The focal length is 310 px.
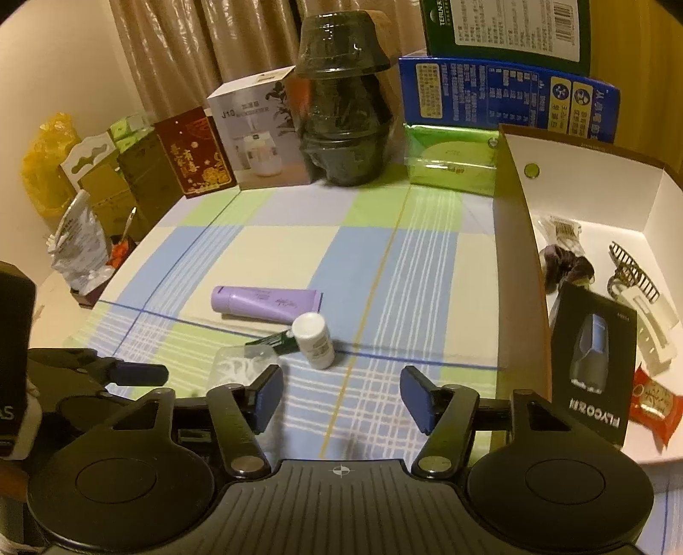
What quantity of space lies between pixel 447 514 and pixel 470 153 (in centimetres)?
40.8

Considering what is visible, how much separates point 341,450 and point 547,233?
1.044 ft

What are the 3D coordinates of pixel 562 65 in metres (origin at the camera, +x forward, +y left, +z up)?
(0.221, -0.252, 0.260)

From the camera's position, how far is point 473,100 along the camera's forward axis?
0.306 meters

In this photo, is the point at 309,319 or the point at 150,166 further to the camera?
the point at 150,166

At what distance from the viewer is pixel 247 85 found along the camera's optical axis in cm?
37.5

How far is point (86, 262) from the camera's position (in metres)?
0.861

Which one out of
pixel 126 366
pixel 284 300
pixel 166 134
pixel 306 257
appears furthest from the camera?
pixel 166 134

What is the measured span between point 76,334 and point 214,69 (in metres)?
1.387

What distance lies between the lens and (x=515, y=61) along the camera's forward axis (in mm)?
248

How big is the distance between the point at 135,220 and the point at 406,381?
3.928 ft

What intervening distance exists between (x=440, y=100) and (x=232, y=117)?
0.299m

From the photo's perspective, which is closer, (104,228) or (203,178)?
(203,178)

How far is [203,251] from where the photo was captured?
418 millimetres

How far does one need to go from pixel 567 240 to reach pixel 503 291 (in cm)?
10.8

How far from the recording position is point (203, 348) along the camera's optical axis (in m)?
0.305

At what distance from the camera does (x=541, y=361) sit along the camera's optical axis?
119 mm

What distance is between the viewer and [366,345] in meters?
0.276

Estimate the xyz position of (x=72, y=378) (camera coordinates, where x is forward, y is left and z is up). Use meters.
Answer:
(0.135, 0.157, -0.048)

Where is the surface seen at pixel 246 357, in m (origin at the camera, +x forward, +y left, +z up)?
(0.262, 0.079, -0.051)

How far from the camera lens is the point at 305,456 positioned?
0.217 metres

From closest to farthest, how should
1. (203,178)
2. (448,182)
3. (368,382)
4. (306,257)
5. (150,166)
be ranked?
1. (368,382)
2. (306,257)
3. (448,182)
4. (203,178)
5. (150,166)
